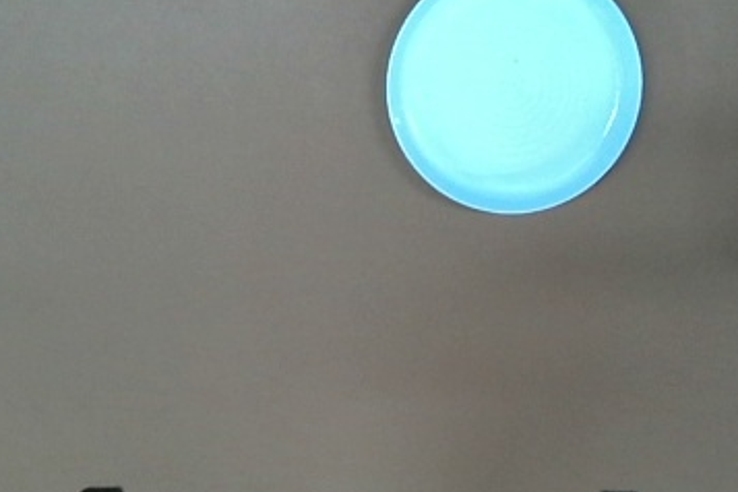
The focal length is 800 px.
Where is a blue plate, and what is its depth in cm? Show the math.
Location: (513, 71)
Edge pixels: (387, 85), (641, 85)
Size in pixels = 641 - 387 = 254 px
True size ≈ 18.6 cm
Distance = focal length × true size / size in pixels = 800 × 18.6 / 254 = 58.6 cm
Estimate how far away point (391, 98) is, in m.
0.593
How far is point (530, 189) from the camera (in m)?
0.611
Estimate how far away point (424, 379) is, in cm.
66.1
